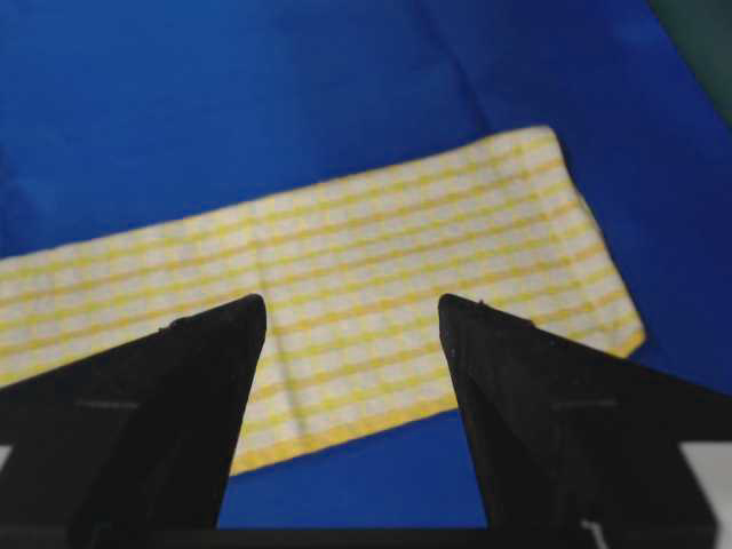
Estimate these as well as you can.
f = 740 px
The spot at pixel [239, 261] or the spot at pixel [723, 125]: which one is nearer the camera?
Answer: spot at pixel [239, 261]
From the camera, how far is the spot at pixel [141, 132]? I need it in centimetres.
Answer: 40.7
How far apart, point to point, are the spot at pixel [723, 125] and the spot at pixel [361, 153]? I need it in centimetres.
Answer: 20.6
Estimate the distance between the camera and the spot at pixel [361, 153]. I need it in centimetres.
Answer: 40.3
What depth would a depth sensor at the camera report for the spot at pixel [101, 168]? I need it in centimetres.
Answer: 39.3
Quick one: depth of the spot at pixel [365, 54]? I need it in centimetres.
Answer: 44.4
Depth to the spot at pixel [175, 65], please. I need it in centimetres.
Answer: 43.5
